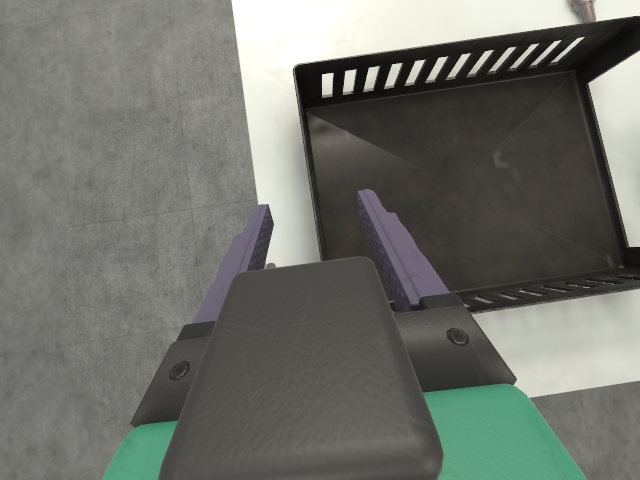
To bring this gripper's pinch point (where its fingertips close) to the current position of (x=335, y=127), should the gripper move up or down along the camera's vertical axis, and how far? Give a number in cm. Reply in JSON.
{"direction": "up", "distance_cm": 11.2}

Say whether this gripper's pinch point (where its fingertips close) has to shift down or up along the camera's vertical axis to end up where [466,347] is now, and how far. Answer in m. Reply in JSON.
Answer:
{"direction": "down", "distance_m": 0.047}

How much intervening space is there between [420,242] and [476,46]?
0.20 metres

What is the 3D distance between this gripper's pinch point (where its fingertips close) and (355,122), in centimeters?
17.3

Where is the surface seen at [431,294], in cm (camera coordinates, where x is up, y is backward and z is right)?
(-1.8, -7.9, 3.7)

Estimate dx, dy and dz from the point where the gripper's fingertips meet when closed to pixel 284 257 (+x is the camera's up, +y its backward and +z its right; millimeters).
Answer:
(-43, -109, -37)

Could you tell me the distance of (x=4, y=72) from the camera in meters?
1.09

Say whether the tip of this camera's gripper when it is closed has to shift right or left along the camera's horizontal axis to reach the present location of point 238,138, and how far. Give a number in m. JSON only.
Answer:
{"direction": "left", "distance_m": 0.363}

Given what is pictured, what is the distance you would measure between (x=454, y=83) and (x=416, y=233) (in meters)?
0.18

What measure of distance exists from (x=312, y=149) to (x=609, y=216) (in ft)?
1.16

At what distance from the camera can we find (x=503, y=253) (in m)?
0.27

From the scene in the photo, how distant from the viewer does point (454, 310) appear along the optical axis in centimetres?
6.2

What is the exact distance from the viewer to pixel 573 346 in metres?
0.27

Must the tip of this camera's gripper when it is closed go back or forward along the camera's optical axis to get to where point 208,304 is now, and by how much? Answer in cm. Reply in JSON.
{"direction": "back", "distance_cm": 7.8}

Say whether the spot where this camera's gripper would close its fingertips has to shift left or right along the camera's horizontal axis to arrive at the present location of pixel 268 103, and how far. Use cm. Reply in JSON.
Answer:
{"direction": "left", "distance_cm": 5.9}

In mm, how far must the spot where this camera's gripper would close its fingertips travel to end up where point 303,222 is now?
113

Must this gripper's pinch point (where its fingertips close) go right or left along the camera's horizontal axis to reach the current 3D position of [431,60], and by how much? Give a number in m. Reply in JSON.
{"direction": "right", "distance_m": 0.118}

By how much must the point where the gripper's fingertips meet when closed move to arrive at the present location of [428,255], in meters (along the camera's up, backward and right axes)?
(-0.040, -0.105, 0.128)

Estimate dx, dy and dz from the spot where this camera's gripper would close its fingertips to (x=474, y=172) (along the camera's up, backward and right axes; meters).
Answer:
(0.057, -0.112, 0.186)

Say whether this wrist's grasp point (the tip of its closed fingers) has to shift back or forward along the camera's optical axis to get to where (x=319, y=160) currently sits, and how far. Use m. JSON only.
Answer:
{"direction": "forward", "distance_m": 0.114}
